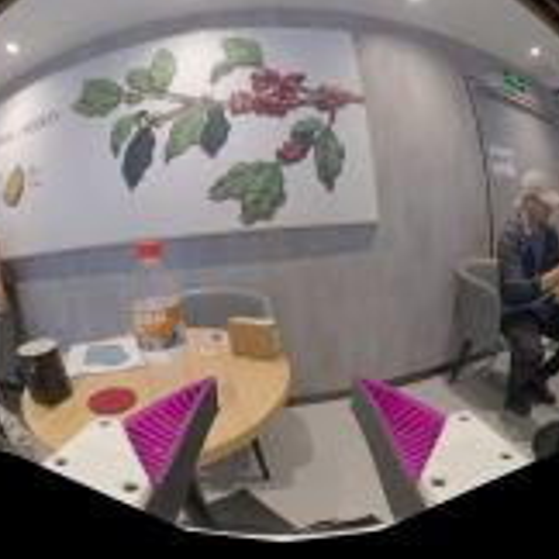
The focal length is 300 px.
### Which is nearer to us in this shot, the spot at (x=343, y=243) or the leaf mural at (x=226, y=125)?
The leaf mural at (x=226, y=125)

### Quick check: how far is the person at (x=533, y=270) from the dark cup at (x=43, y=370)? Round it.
2.0 m

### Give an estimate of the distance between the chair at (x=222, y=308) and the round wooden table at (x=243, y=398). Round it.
1.0 m

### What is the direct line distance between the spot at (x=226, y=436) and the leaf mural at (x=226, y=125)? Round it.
1.4 m

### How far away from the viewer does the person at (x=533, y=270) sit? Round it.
1.2 m

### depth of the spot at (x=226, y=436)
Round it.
0.3 m

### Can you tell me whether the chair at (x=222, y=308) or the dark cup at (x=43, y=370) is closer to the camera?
The dark cup

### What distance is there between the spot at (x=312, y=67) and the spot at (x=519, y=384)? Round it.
2.1 m

